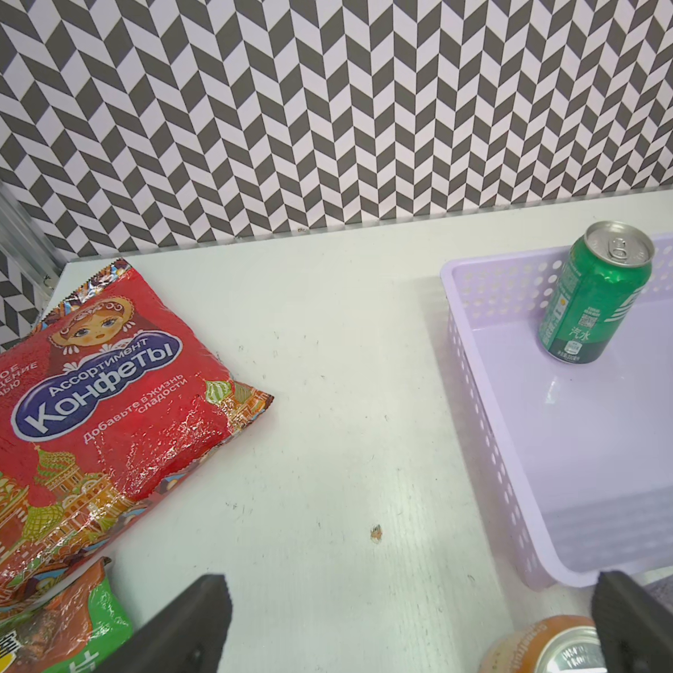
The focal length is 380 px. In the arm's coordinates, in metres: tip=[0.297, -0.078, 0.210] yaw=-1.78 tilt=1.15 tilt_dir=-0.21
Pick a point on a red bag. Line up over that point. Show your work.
Red bag: at (79, 406)
Where the gripper would land: (396, 656)
Offset right in the image ≈ -0.261 m
Offset up in the image ≈ 0.153 m
Image right, in the arm's axes = (cos(yaw), sin(yaw)) = (cos(-1.78), sin(-1.78)) = (-0.208, -0.978)
Image up, in the arm's axes = (-sin(yaw), cos(yaw)) = (0.978, -0.208)
Move = offset right * image right + offset up * image up = -0.261 * (-0.208, -0.978) + 0.153 * (0.978, -0.208) = (0.204, 0.223) m
New position = tip + move = (0.297, -0.078) + (0.204, 0.223) = (0.501, 0.145) m
Length of the move = sqrt(0.204^2 + 0.223^2) = 0.302 m
Already lined up (within 0.02 m)? 0.302 >= 0.02, so no
